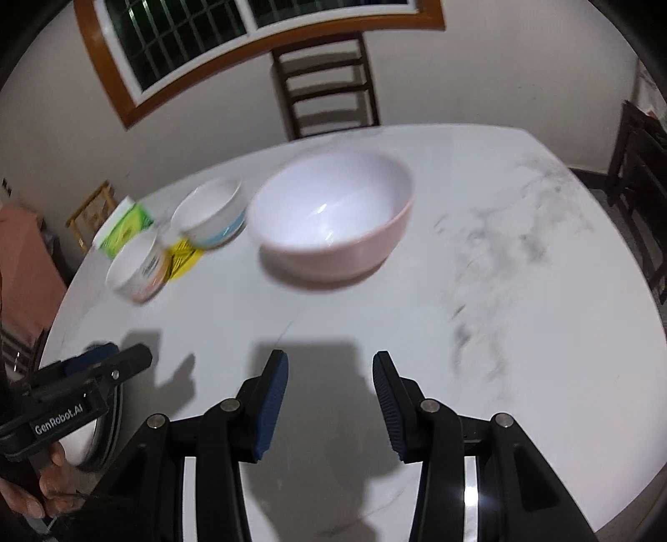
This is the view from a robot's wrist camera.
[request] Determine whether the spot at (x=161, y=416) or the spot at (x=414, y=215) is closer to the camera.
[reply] The spot at (x=161, y=416) is in front.
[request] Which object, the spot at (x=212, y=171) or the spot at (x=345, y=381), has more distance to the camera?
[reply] The spot at (x=212, y=171), it's more distant.
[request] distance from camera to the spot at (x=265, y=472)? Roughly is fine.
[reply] The depth is 0.16 m.
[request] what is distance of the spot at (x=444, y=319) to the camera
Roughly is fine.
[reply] 0.20 m from the camera.
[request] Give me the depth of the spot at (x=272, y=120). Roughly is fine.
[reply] 0.93 m from the camera.
